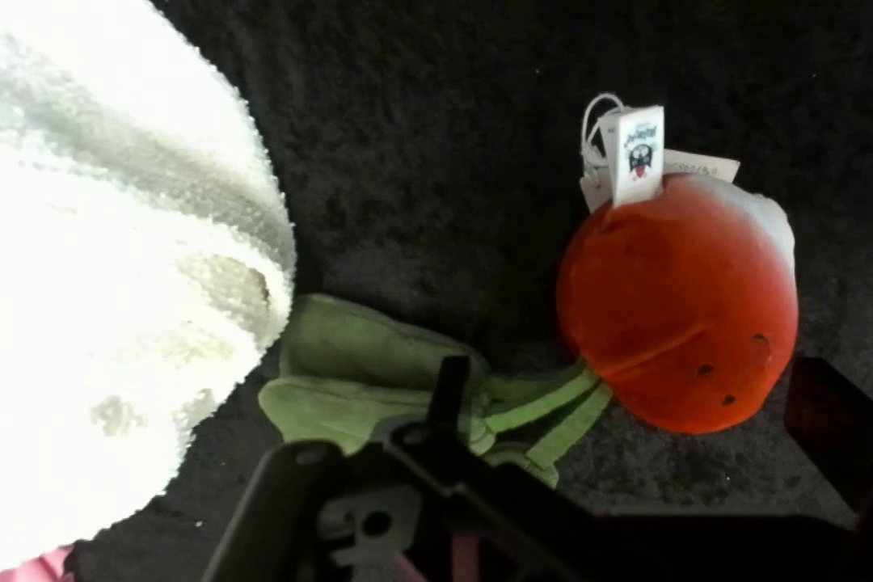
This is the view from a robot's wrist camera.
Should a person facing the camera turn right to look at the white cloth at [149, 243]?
yes

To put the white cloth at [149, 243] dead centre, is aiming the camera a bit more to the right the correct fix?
no

